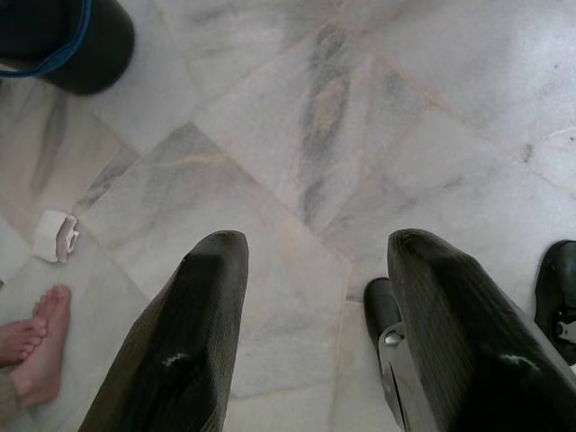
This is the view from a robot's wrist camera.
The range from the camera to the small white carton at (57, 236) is 0.797 metres.
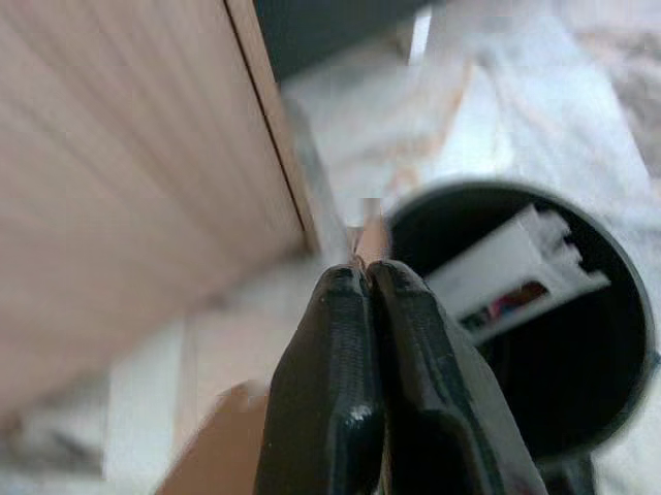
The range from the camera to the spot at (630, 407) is 0.379 metres.
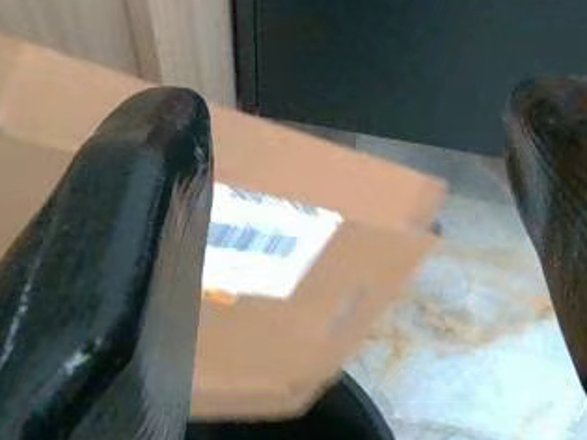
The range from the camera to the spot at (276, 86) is 0.755 metres.
